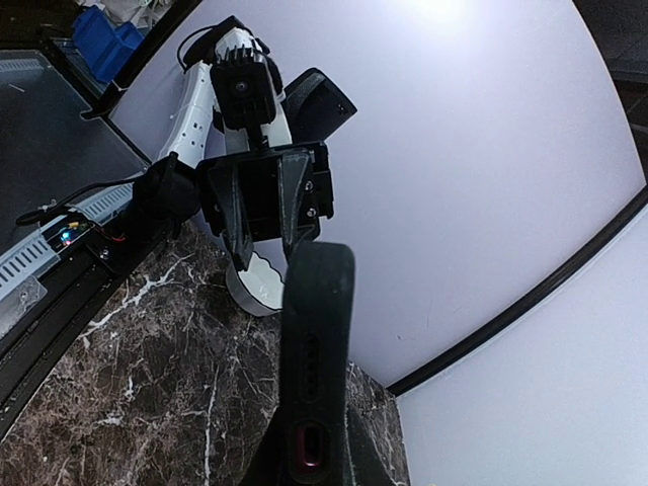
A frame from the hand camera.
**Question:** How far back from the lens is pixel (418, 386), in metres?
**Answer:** It's 0.879 metres away.

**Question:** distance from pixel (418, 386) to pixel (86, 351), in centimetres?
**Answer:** Close to 83.0 centimetres.

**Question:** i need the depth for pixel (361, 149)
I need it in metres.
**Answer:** Close to 0.660 metres.

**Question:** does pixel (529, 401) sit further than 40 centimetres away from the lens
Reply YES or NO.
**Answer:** YES

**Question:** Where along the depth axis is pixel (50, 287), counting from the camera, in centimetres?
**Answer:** Approximately 31.8 centimetres.

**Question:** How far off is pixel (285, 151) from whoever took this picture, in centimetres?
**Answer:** The camera is 24.4 centimetres from pixel (285, 151).

